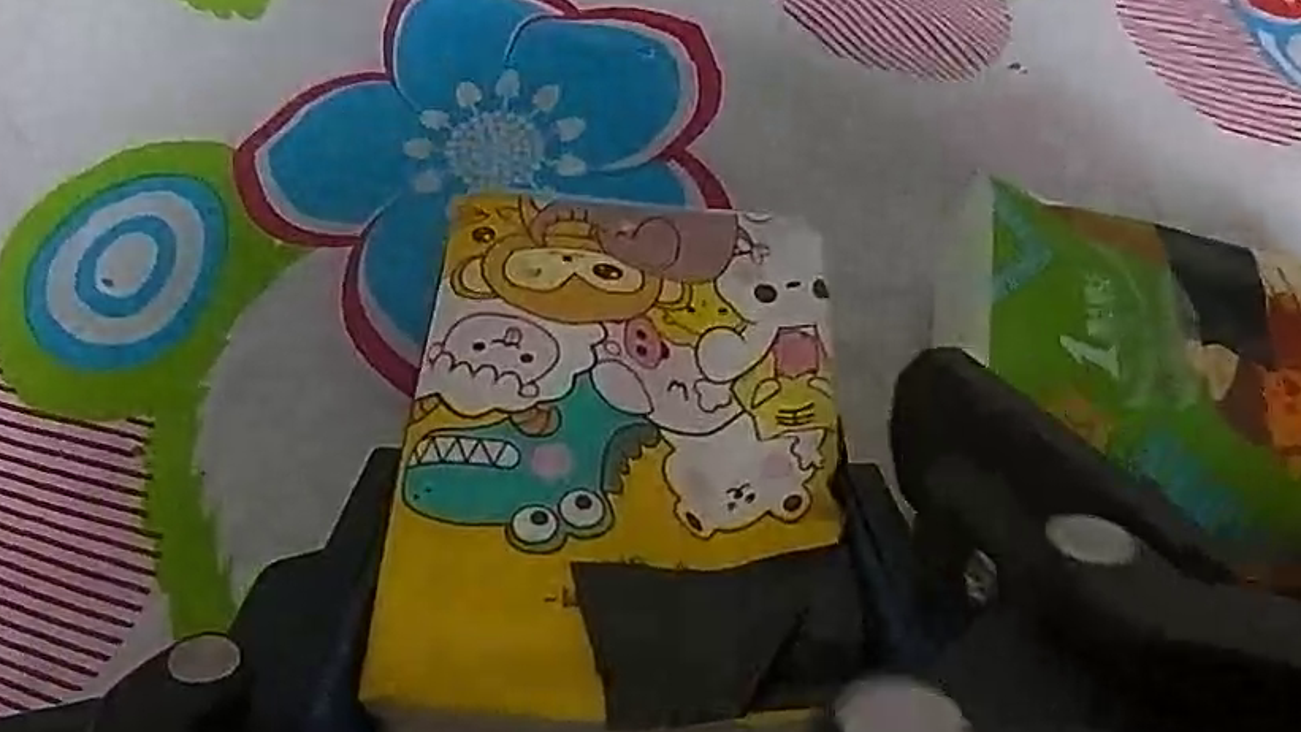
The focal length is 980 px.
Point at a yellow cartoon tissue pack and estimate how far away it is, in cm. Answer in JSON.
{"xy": [620, 602], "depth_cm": 8.9}
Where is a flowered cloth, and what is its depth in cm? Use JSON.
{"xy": [3, 303], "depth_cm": 14.2}
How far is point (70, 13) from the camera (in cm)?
18.9
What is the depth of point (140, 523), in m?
0.122
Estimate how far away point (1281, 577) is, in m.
0.099
